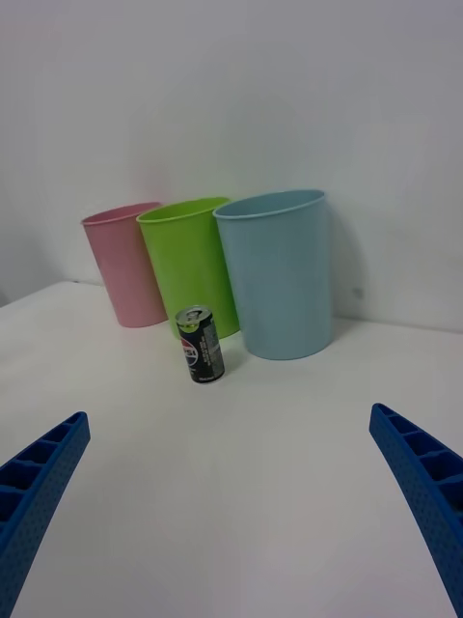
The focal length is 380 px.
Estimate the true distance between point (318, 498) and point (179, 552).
Looks like 134 mm.

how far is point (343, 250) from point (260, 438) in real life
approx 332 mm

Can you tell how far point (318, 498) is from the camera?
Estimated at 351 mm.

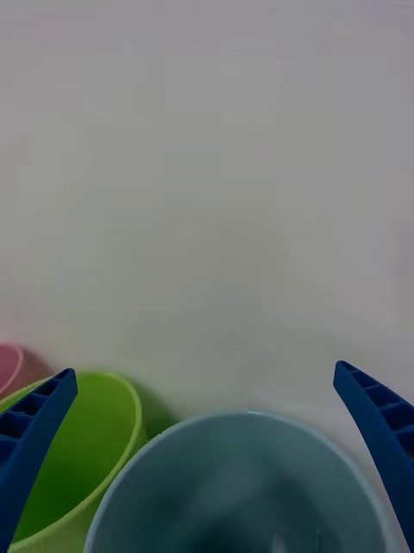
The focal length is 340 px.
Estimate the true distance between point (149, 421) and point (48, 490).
Looks like 121 mm.

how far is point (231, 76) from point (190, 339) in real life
approx 181 mm

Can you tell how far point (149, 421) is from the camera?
Estimated at 352 mm.

